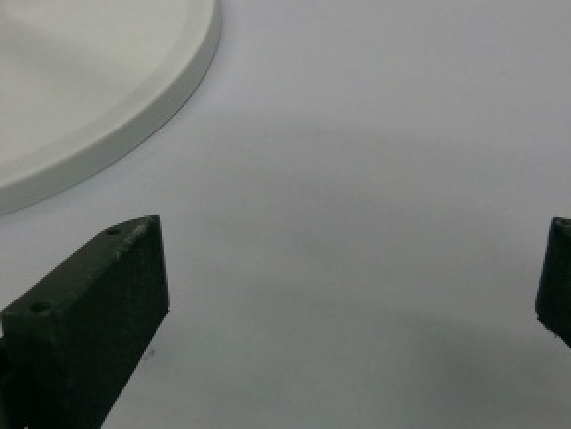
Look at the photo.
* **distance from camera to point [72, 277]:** 68 mm
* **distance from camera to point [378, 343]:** 115 mm
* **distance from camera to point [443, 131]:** 155 mm
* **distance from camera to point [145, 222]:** 84 mm
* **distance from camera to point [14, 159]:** 142 mm
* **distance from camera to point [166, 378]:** 112 mm
